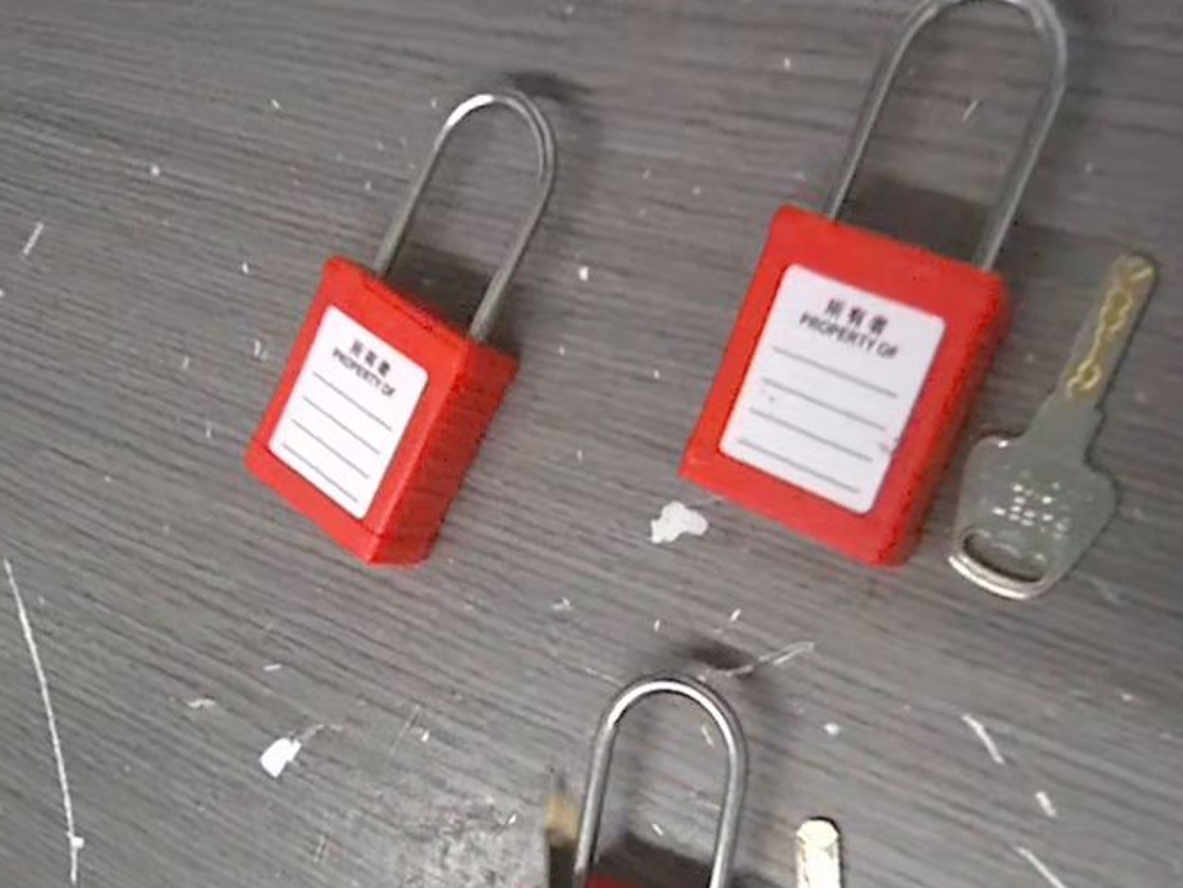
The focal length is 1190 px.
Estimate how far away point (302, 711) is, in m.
0.266
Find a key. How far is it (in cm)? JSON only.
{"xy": [1038, 503], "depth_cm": 19.5}
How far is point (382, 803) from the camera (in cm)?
25.7
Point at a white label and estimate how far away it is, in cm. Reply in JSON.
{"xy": [848, 348], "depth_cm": 19.1}
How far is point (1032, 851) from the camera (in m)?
0.199
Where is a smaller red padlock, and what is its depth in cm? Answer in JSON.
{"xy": [363, 444], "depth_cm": 23.3}
